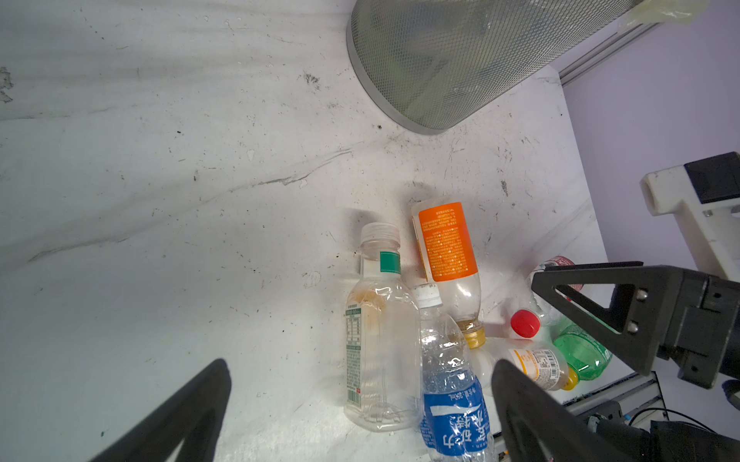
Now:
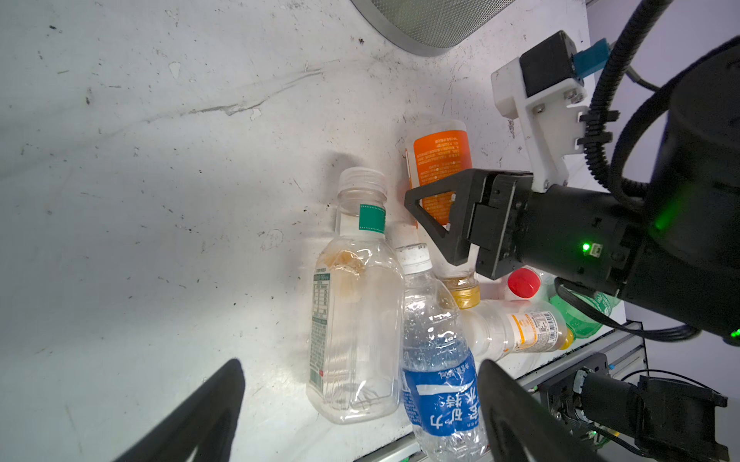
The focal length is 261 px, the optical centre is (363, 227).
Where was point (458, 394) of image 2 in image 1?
[466, 415]
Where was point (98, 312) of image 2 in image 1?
[188, 332]
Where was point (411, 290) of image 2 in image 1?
[425, 321]
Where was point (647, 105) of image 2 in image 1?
moved
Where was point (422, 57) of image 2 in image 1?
[426, 136]
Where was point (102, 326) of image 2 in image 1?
[190, 343]
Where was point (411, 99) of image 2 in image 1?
[419, 168]
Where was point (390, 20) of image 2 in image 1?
[401, 112]
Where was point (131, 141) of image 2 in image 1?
[219, 205]
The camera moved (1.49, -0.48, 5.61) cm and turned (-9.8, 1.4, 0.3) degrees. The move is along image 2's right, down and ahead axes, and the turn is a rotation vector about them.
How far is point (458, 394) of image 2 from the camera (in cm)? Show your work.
Same point in image 1: (466, 415)
Lens distortion: small, but non-square pixels can throw off triangulation
Depth by eye ≈ 19.8 cm
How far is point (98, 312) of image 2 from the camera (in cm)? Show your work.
Same point in image 1: (188, 332)
Lens distortion: small
With the camera's turn undone = (188, 332) rotated by (9.8, -1.4, -0.3) degrees = (188, 285)
Disparity in x = 188 - 98 = 90 px
Pixels from centre = 188 - 363 = -175 px
Depth = (focal length · move right - pixels from centre · move ahead) / disparity = (261 · 1.49 - (-175) · 5.61) / 90 = (388.89 - (-981.75)) / 90 = 1370.64 / 90 = 15.2 cm
